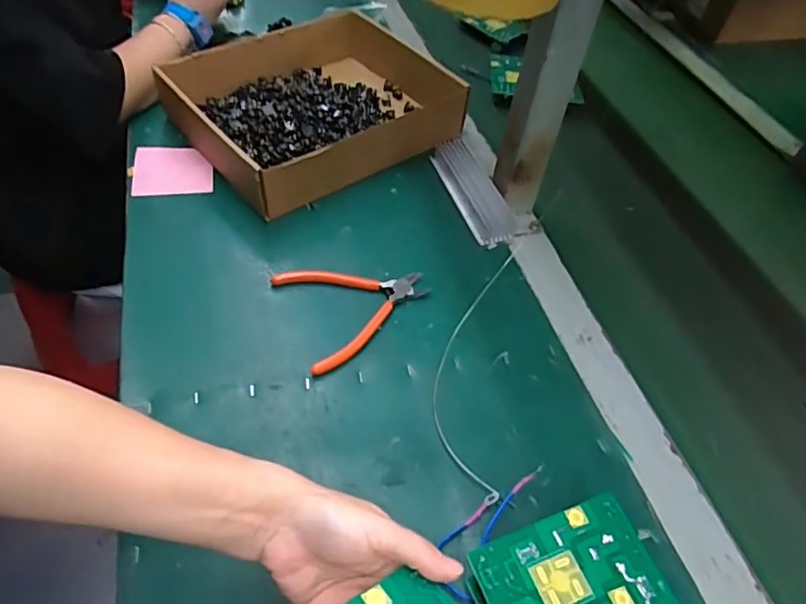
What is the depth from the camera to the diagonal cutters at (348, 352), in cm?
55.4
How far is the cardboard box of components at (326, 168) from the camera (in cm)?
71.7
